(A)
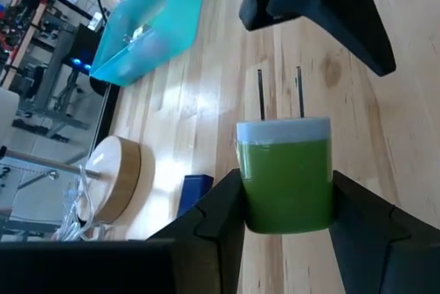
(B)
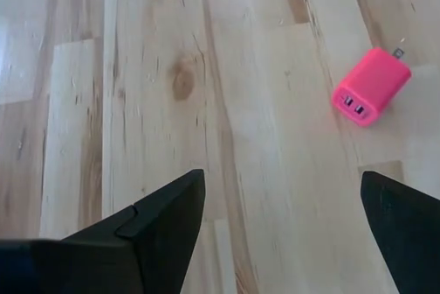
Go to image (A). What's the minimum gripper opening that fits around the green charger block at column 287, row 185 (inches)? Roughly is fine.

1 inch.

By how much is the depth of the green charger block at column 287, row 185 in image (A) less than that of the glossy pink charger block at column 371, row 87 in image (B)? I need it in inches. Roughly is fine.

4 inches.

